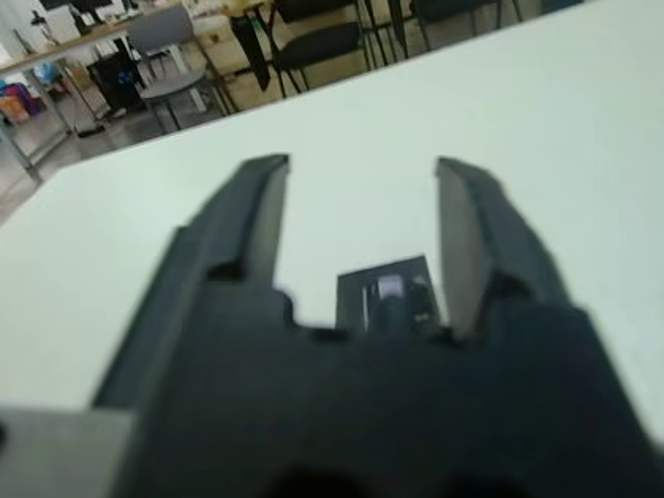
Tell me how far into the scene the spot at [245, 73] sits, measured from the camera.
The spot at [245, 73] sits about 267.0 centimeters away.
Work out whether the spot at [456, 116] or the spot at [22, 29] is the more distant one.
That would be the spot at [22, 29].
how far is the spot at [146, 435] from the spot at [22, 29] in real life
It comes to 481.8 centimeters.
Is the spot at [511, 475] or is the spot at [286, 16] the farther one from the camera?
I think the spot at [286, 16].
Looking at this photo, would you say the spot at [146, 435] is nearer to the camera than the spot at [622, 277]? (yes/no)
Yes.
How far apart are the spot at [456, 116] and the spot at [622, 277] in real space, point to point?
They're about 26.3 centimeters apart.
